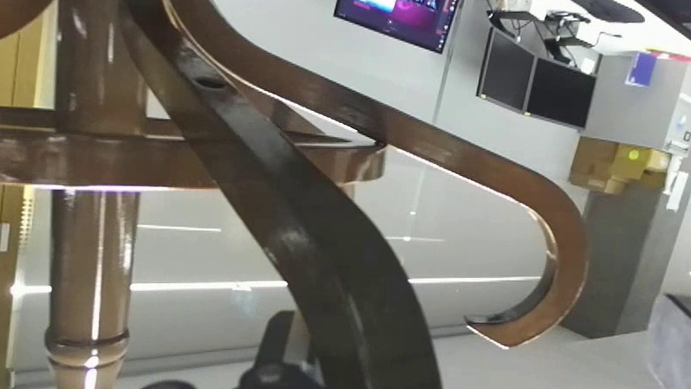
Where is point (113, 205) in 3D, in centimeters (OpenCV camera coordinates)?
(-12.0, 0.6, 31.4)

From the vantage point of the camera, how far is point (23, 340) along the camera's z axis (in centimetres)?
222.1

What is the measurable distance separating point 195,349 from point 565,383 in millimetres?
2063

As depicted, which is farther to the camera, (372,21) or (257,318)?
(257,318)

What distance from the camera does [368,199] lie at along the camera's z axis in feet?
10.644

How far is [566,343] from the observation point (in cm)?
399.9

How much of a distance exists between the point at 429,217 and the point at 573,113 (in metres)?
1.182

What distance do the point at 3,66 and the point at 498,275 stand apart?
3212 mm

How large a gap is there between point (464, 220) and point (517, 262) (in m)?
0.758

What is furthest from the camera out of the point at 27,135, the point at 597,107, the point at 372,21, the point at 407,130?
the point at 597,107

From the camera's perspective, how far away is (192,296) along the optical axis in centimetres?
278.5

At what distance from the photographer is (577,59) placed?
3.938m

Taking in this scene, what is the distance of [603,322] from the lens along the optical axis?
4474 mm

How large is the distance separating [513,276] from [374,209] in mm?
1534

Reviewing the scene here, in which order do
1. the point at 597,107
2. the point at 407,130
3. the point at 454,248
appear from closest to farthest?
the point at 407,130 < the point at 454,248 < the point at 597,107

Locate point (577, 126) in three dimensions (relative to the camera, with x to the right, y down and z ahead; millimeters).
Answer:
(1524, -445, 3860)

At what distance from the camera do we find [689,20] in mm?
3329

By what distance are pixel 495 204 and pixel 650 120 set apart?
128.2 cm

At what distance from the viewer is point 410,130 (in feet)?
0.969

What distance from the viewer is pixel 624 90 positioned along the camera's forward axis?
419.3 cm

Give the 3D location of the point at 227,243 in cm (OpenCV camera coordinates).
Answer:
(-55.4, 23.2, 281.0)

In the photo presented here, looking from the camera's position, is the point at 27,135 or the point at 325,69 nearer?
the point at 27,135

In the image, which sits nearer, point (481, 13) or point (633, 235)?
point (481, 13)
